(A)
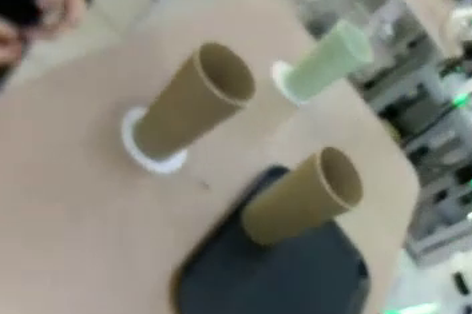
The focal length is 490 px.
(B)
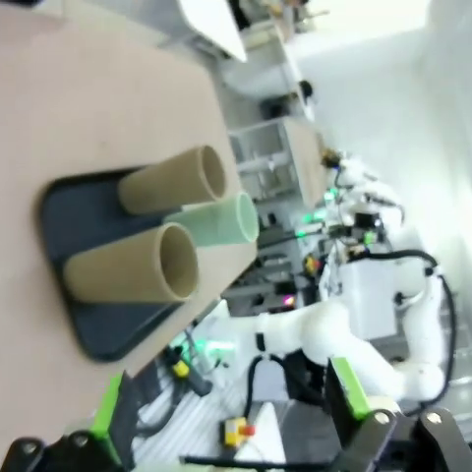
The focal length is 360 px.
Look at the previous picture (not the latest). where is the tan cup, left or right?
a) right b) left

a

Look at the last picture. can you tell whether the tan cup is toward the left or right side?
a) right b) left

b

